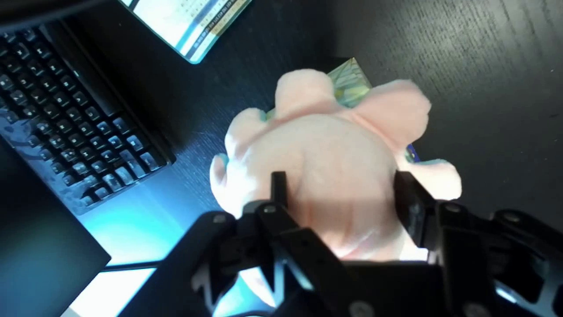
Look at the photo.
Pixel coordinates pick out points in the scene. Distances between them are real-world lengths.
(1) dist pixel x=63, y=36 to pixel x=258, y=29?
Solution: roughly 7.8 in
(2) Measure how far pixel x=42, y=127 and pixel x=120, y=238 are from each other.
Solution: roughly 7.8 in
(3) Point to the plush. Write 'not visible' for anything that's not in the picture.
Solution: x=323, y=141
